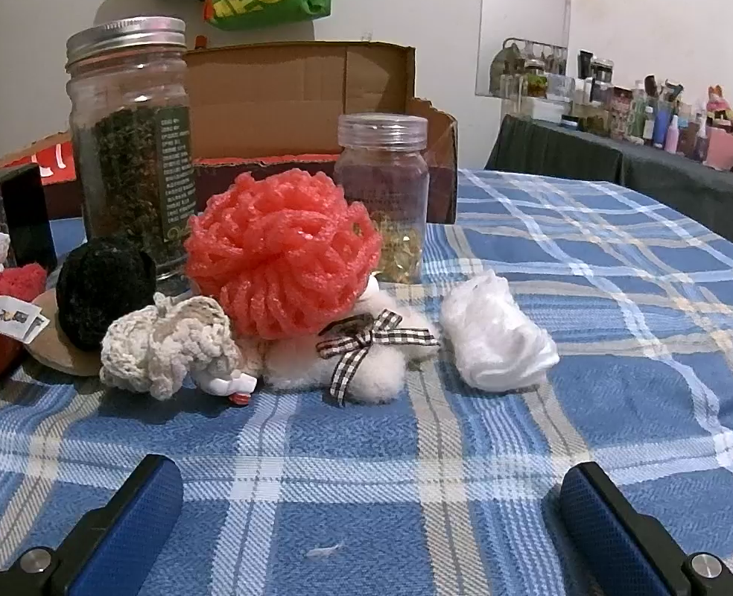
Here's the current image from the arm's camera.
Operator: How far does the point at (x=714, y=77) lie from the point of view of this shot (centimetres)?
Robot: 122
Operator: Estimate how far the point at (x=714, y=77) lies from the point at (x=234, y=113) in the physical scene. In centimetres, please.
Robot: 174
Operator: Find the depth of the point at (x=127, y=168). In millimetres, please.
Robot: 172
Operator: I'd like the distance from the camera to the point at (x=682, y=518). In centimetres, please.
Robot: 9
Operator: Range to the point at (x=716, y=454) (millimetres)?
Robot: 112
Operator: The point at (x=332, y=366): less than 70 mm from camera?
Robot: no
